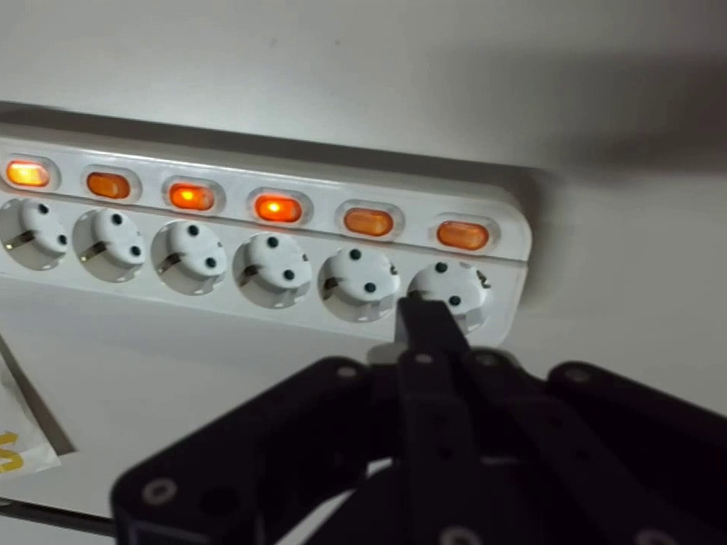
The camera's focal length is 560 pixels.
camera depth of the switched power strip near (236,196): 10.1 inches.
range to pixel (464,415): 4.0 inches.
